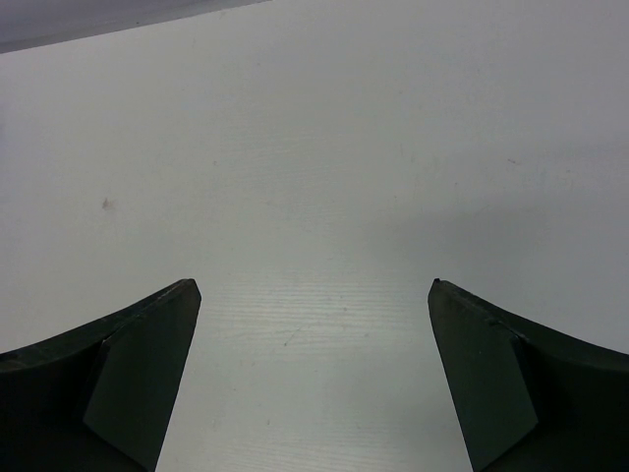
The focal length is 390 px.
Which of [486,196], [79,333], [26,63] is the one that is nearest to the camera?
[79,333]

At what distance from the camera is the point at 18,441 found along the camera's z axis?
2.47 inches

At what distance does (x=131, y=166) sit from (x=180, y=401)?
10.75 inches

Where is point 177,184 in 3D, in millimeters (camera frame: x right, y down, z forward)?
(-150, -56, 435)

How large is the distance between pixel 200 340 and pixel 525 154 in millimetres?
350

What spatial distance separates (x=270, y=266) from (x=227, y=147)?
15.0 cm

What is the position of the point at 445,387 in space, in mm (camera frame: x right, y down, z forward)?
(109, 124, 311)

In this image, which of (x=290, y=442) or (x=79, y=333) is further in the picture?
(x=290, y=442)

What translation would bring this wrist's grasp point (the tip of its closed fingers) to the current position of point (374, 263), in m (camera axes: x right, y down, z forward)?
(0.058, 0.005, 0.206)

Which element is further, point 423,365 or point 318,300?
point 318,300

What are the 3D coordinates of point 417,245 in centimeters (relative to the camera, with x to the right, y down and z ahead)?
(9.6, 1.0, 34.9)

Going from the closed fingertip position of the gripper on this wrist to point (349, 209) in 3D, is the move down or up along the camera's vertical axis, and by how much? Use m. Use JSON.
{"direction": "up", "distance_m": 0.044}

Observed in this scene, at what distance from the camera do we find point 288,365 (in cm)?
34.8

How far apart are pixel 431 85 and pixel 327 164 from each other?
0.133 meters

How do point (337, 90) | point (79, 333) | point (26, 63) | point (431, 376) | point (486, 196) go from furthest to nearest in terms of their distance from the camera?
1. point (26, 63)
2. point (337, 90)
3. point (486, 196)
4. point (431, 376)
5. point (79, 333)

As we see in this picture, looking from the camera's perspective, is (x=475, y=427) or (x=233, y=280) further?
(x=233, y=280)

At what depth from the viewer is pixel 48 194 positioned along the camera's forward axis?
0.481 meters

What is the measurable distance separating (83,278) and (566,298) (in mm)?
478

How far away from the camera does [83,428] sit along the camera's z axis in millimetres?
76

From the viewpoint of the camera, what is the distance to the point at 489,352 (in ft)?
0.318

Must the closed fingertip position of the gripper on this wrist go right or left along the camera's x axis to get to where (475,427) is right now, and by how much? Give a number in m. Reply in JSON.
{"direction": "right", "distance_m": 0.045}

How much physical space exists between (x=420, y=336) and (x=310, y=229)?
14.1 cm

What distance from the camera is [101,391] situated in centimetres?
8.3

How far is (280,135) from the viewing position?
41.9cm

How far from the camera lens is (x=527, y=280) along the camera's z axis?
0.318 m

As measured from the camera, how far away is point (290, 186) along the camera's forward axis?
398mm

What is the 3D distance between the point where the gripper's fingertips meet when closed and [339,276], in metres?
0.213
